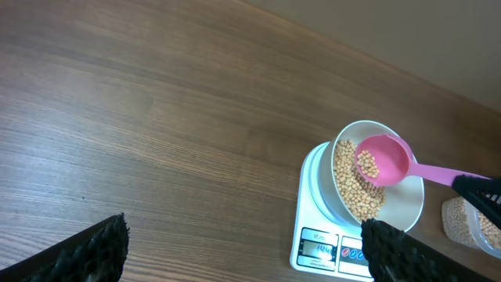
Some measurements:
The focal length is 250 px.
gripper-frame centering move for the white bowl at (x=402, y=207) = right 235 millimetres, down 192 millimetres
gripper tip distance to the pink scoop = 334 millimetres
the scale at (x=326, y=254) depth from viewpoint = 387 millimetres
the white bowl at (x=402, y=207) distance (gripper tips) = 384 millimetres
